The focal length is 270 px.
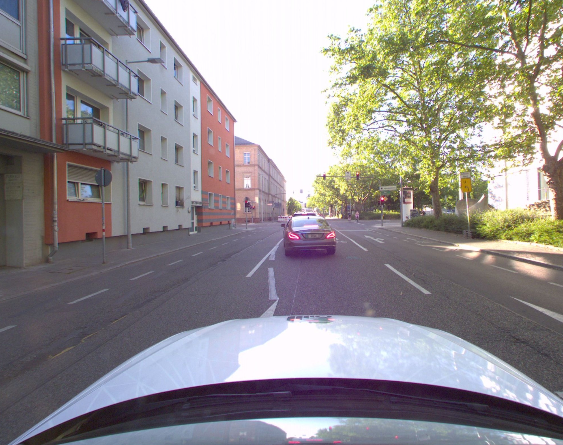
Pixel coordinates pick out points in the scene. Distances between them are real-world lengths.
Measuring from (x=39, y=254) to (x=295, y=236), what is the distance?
826 centimetres

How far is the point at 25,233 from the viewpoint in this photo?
30.1ft

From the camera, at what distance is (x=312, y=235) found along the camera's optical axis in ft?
30.6

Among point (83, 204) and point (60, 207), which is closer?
point (60, 207)

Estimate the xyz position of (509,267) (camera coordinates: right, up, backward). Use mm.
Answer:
(6230, -1228, -6998)

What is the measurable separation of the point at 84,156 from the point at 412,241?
14972 mm

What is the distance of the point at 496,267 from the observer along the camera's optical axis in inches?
280

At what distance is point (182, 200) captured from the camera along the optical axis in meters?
19.2

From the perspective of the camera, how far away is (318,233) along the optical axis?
9.29 meters

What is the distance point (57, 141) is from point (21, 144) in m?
1.78

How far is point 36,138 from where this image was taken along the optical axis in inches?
372

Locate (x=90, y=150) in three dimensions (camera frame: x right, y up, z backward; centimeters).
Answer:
(-666, 251, -1021)

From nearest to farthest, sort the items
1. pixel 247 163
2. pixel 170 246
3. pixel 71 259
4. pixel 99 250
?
pixel 71 259 < pixel 99 250 < pixel 170 246 < pixel 247 163

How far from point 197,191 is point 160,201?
538 centimetres

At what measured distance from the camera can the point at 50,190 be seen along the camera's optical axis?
32.1 ft

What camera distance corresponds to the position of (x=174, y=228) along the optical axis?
59.0ft

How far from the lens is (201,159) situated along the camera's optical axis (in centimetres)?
2240

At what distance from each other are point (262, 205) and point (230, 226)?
18975 mm

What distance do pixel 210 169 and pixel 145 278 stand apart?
18.7 metres

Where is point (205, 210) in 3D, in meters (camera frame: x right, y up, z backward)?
(-6.06, 1.00, -23.04)

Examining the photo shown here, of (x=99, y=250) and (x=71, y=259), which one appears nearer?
(x=71, y=259)

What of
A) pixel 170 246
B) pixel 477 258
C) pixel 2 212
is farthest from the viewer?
pixel 170 246

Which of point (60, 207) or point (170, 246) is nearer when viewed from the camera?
point (60, 207)
